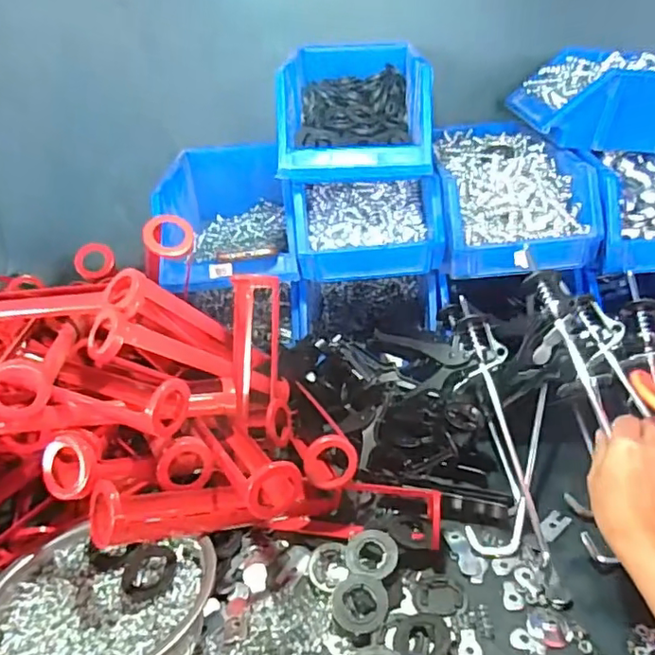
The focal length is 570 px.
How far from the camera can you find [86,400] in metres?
0.561

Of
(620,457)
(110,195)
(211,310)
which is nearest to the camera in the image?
(620,457)

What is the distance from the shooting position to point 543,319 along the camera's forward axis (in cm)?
61.7

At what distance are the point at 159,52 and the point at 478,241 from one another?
0.682m

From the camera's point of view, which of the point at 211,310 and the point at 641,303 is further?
the point at 211,310

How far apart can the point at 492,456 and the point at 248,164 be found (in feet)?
2.280

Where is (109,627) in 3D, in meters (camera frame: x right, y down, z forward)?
(-0.180, 0.248, 0.475)

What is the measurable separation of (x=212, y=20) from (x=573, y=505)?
948mm

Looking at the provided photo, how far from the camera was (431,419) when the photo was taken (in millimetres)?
671

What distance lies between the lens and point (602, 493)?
468mm

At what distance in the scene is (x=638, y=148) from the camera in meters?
0.830

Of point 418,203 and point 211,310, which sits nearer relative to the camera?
point 418,203

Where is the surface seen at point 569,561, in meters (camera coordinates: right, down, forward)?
(0.232, 0.225, 0.548)

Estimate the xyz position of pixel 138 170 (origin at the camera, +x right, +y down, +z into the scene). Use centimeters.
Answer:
(-36.9, -30.6, 111.9)

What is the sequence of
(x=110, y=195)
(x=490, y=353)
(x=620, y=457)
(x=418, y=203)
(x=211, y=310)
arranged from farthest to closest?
(x=110, y=195) > (x=211, y=310) > (x=418, y=203) > (x=490, y=353) > (x=620, y=457)

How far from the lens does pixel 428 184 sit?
2.573 ft

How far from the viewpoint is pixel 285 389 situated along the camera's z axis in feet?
2.341

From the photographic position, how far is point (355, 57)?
950 mm

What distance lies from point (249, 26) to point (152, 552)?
35.44 inches

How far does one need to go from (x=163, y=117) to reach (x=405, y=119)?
18.74 inches

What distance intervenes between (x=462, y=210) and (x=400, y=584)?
0.481 meters

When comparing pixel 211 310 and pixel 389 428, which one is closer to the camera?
pixel 389 428

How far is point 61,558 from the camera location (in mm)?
521
